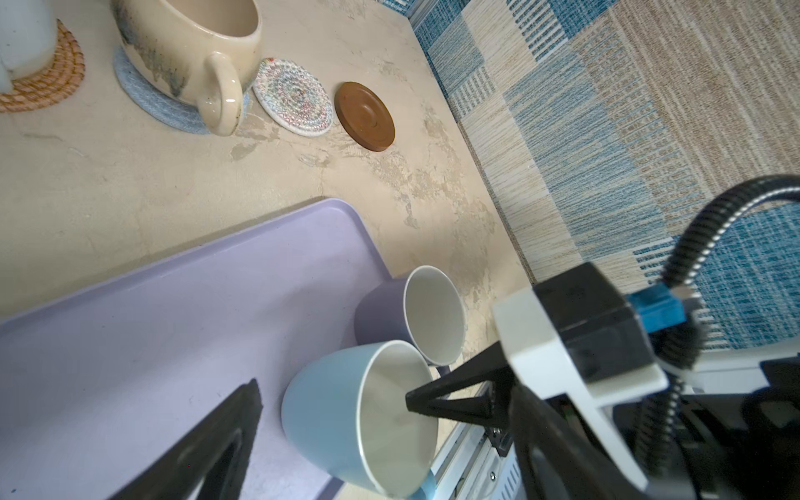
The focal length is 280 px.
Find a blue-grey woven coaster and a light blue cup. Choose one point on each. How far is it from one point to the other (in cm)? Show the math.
Blue-grey woven coaster: at (171, 111), depth ≈ 25.3 cm
Light blue cup: at (351, 426), depth ≈ 15.8 cm
Gap across the image ≈ 27.1 cm
Depth gap = 25.3 - 15.8 = 9.5 cm
Distance = √(gap across the image² + depth gap²) = √(27.1² + 9.5²) = 28.7 cm
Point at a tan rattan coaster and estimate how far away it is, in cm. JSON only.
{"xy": [56, 75], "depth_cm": 21.0}
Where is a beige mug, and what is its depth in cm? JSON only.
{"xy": [193, 44], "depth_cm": 20.0}
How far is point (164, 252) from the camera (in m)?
0.220
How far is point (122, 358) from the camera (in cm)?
18.4
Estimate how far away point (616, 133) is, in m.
0.530
